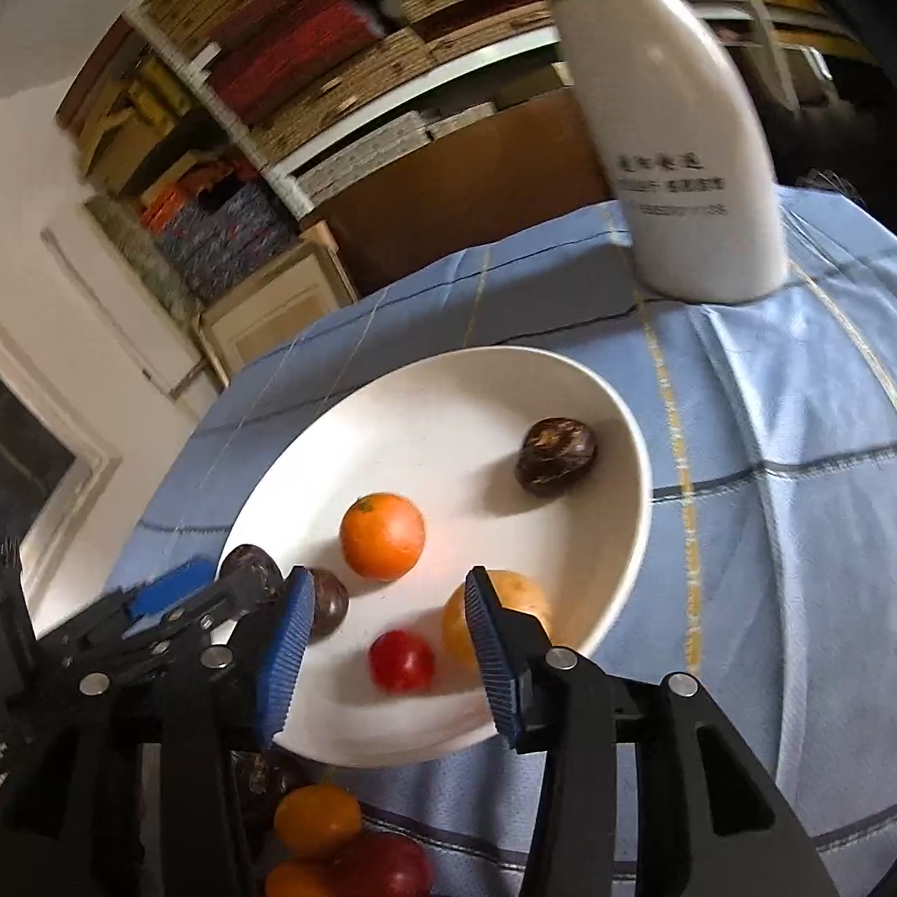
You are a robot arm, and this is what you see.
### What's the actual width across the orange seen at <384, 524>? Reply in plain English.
That'd be about 0.042 metres.

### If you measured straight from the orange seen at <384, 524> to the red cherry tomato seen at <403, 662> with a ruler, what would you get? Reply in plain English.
That's roughly 0.068 metres.

